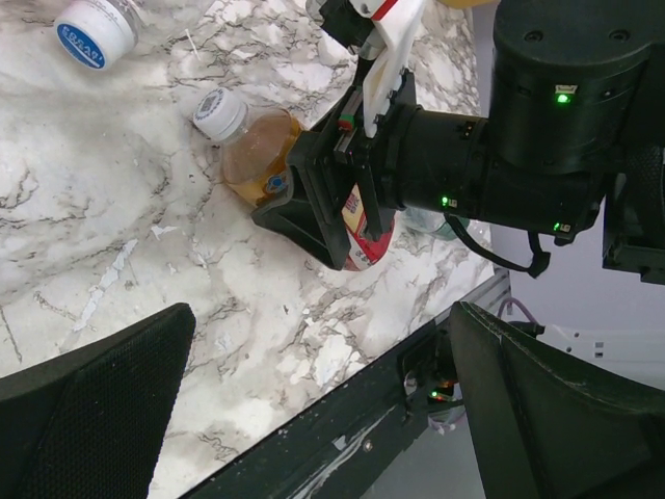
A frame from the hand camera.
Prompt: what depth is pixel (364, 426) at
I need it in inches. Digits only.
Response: 18.2

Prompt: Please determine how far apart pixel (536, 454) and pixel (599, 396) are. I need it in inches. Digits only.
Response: 0.9

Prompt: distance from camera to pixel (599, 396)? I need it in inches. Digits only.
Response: 2.8

